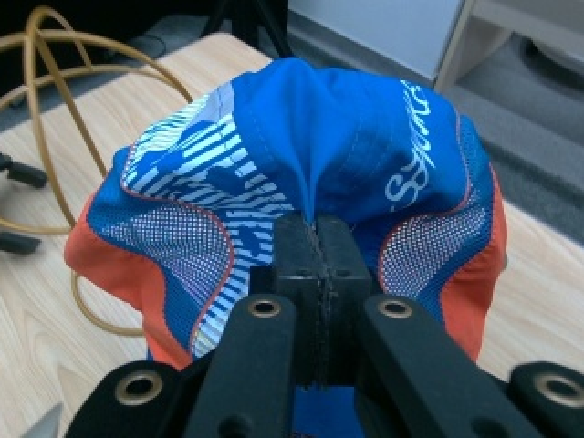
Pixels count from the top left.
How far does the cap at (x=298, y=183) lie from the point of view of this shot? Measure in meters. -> 0.116 metres
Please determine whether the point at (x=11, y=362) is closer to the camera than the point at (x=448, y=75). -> Yes
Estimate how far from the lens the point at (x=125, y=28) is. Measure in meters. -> 1.585 metres
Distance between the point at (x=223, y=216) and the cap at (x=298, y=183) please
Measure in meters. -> 0.029 metres
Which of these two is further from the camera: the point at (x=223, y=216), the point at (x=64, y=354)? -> The point at (x=64, y=354)
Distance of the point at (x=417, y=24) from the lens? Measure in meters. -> 1.423 metres
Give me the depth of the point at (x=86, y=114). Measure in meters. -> 0.553 metres
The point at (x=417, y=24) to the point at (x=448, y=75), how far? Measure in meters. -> 0.227 metres
